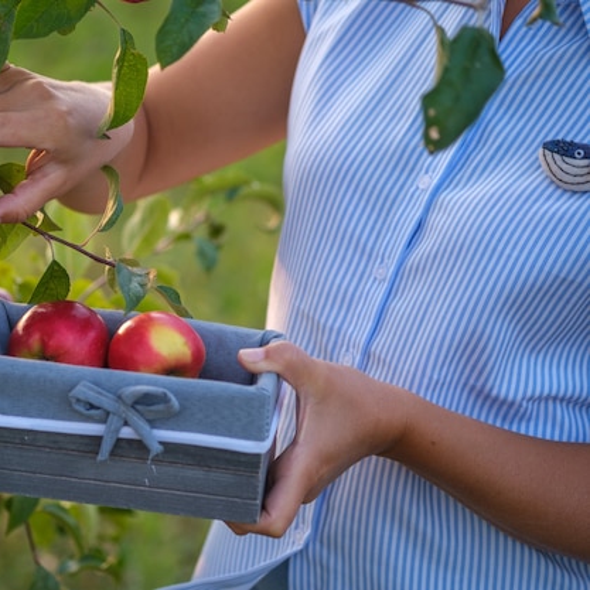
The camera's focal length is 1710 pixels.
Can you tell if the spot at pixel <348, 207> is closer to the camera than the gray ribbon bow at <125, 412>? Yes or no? No
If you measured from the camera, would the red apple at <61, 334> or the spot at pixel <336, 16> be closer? The red apple at <61, 334>
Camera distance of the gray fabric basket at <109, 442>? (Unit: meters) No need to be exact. Roughly 1.21m
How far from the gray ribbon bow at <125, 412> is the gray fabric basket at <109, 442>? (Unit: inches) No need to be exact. Roughly 1in
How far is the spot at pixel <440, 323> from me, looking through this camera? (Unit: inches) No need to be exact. Roughly 57in
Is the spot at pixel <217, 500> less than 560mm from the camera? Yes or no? No
